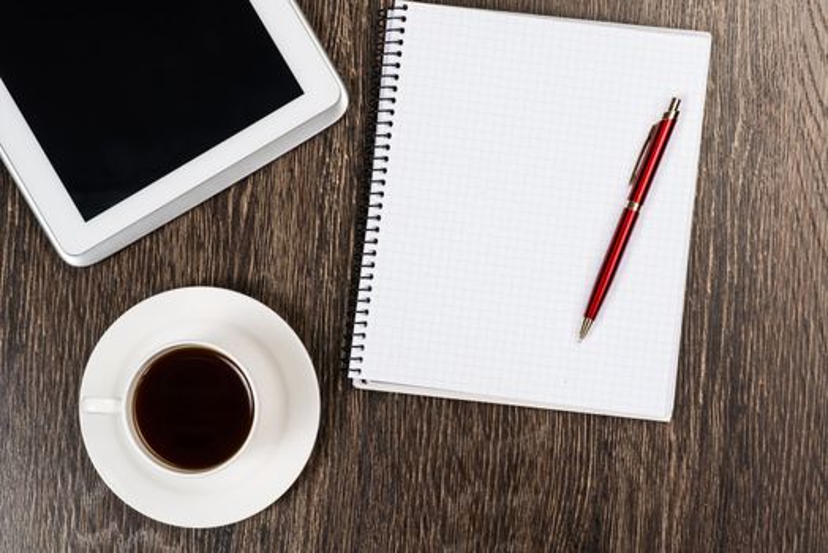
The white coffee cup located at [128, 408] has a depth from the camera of 70.2 cm.
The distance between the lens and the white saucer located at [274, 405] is 72.4 cm.
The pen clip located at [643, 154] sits 74.1 cm from the camera.
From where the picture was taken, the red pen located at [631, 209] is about 73.5 cm away.
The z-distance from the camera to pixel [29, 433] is 75.1 cm.
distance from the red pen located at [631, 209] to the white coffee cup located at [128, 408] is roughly 28.8 cm
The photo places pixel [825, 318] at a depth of 74.8 cm.
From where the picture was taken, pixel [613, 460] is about 74.8 cm away.
